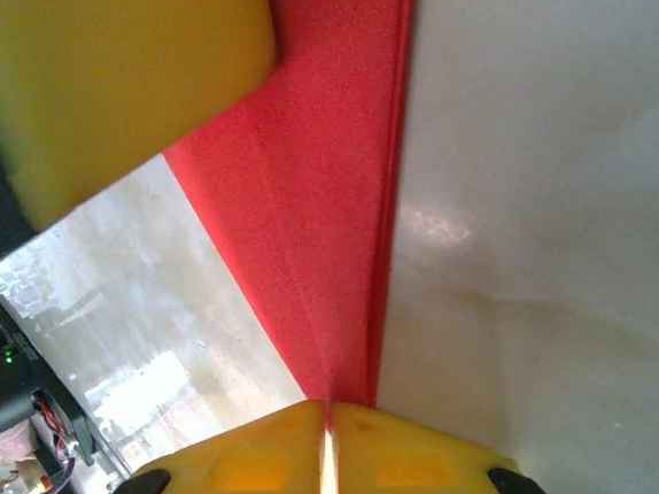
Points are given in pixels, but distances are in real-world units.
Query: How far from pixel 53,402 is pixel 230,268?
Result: about 35 cm
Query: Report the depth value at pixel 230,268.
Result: about 10 cm
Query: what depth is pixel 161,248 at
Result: about 12 cm
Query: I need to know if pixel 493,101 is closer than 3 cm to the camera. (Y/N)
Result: N
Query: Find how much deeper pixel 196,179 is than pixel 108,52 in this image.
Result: about 5 cm
